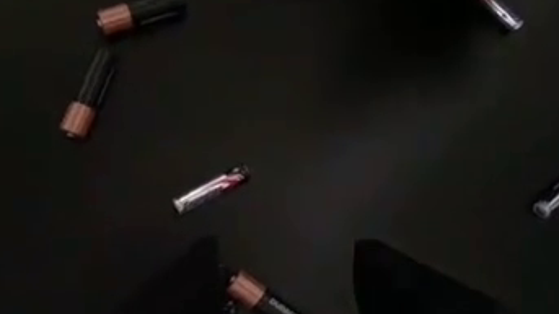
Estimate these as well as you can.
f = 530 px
Query: how far away is the spot at <491, 85> from the camera in this shot
A. 0.550m
B. 0.898m
C. 0.337m
Result: C.
Query: The spot at <365, 108> — depth?
A. 0.465m
B. 0.316m
C. 0.683m
Result: B.
Query: Where along the depth axis is the spot at <473, 160>, counting from the camera?
A. 0.043m
B. 0.085m
C. 0.325m
D. 0.166m
Result: C.
Query: From this vantage point, how far off is the spot at <118, 23>?
A. 0.561m
B. 0.142m
C. 0.071m
D. 0.282m
Result: D.
